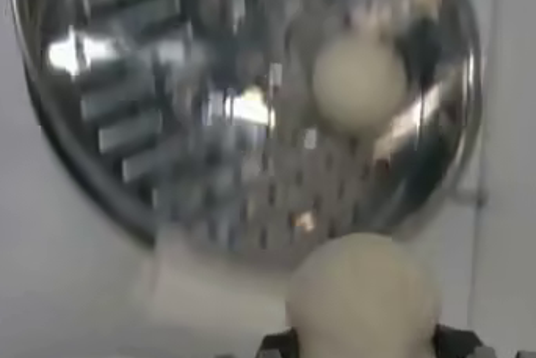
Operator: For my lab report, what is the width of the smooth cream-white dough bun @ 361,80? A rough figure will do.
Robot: Probably around 3 inches.
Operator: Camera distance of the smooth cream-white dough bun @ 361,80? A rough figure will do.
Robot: Around 15 inches.
